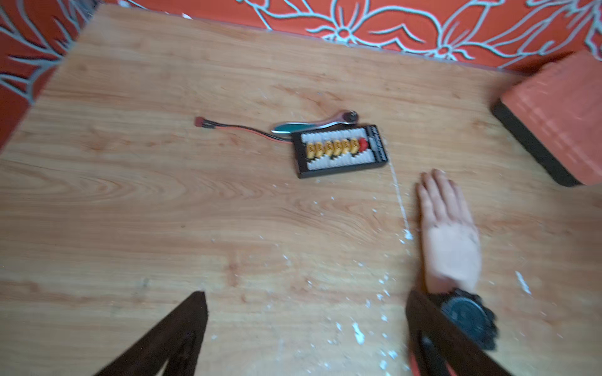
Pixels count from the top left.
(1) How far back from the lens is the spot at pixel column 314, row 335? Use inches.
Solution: 9.7 inches
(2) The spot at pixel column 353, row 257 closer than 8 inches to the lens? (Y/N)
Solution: N
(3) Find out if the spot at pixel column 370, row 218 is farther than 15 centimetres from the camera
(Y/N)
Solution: Y
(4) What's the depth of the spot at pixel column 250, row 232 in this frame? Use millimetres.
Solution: 279 millimetres
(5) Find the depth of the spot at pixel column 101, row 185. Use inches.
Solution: 10.9 inches
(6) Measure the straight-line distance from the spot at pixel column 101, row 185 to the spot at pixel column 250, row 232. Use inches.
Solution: 8.1 inches
